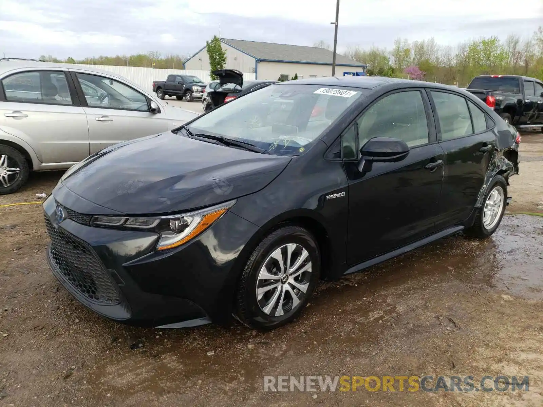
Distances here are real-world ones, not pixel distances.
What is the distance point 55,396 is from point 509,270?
12.3 feet

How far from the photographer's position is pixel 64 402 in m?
2.17

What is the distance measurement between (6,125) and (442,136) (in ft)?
16.5

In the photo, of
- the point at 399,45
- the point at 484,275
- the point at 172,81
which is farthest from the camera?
the point at 399,45

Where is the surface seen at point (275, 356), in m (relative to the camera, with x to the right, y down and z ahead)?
(0.02, 0.92, 2.59)

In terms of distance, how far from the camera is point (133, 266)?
2277 mm

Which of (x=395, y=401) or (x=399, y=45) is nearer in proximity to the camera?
(x=395, y=401)

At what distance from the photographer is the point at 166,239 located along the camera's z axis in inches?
91.0

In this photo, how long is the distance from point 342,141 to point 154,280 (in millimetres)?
1575

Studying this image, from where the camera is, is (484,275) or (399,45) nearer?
(484,275)

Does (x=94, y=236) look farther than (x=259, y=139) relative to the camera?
No

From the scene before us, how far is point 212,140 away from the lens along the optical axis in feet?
10.8

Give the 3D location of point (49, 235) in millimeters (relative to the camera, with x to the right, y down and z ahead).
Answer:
(-1502, 219, 2900)

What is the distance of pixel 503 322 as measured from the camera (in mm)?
3078

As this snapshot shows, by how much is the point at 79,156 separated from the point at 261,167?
13.4 ft

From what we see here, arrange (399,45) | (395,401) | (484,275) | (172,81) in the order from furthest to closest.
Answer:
(399,45), (172,81), (484,275), (395,401)

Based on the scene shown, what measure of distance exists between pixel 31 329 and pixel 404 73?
193ft

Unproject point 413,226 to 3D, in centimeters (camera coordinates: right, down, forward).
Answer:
(117, 19, 353)

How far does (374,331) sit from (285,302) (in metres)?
0.64

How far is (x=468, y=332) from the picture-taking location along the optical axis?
2918 mm

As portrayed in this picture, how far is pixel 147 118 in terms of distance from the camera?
6324 mm

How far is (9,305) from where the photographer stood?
303 centimetres

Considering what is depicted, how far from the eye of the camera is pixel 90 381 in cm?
232
